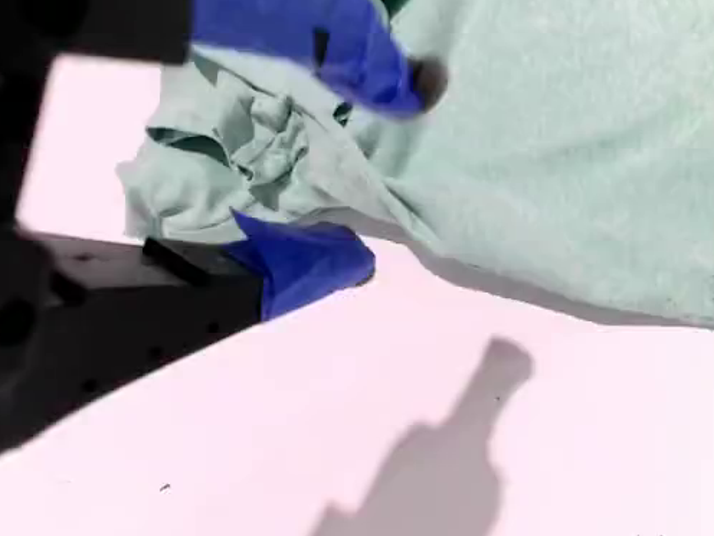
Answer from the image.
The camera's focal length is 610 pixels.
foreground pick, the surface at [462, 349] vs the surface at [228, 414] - the surface at [462, 349]
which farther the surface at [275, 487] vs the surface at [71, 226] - the surface at [71, 226]
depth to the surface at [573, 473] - 15 cm
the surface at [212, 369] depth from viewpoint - 23 cm
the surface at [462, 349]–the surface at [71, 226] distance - 21 cm
